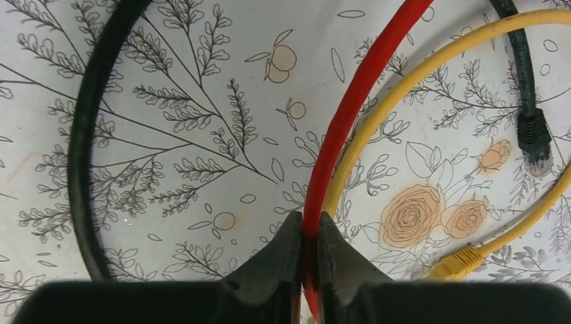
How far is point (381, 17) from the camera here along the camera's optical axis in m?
0.133

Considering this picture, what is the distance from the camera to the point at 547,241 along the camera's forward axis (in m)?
0.233

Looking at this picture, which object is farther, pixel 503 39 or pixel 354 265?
pixel 503 39

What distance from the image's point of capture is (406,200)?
6.95 inches

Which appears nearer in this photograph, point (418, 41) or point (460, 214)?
point (418, 41)

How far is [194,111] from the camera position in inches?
5.05

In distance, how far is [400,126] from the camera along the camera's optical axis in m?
0.156

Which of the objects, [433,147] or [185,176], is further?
[433,147]

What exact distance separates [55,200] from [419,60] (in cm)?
14.6

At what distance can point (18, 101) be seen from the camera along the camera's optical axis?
112 mm

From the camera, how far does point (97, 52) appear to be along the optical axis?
0.110 metres

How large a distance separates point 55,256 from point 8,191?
0.029 metres

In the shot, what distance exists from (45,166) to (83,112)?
0.079 ft

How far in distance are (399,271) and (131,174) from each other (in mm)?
149

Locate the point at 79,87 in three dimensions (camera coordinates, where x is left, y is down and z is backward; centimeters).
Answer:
(6.2, -2.2, -11.3)

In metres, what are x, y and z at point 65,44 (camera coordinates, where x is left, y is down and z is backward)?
(0.064, -0.034, -0.110)

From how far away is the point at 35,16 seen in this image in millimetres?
105
